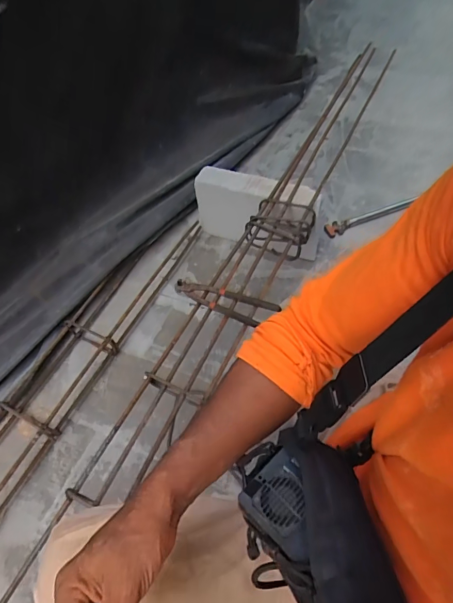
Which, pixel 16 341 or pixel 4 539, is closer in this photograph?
pixel 4 539

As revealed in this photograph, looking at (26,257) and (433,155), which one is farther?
(433,155)

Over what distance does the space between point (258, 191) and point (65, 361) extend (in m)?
0.66

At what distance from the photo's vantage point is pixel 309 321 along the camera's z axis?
434mm

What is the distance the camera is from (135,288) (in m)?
1.13

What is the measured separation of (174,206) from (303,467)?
0.97 m

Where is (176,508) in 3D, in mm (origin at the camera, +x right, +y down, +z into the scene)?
(-45, 189, 365)

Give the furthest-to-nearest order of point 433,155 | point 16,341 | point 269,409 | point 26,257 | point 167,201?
point 433,155
point 167,201
point 26,257
point 16,341
point 269,409

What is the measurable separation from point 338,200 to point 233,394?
1.00m

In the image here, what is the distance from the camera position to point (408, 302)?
1.093 ft

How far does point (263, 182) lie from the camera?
104.1 centimetres

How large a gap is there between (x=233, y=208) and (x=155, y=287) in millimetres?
305

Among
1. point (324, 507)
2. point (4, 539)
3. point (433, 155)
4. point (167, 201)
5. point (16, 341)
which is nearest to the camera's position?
point (324, 507)

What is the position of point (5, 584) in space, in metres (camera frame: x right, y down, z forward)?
(-0.406, 0.521, 0.736)

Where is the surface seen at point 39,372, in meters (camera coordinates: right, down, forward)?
(-0.447, 0.171, 0.960)

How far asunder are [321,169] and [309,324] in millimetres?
1081

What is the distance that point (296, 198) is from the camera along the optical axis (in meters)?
1.00

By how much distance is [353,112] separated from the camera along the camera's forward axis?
1.57m

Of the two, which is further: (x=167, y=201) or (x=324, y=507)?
(x=167, y=201)

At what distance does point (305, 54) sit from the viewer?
1692 millimetres

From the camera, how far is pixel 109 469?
86.8cm

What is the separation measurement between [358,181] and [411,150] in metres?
0.28

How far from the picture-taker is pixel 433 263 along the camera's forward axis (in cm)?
30.9
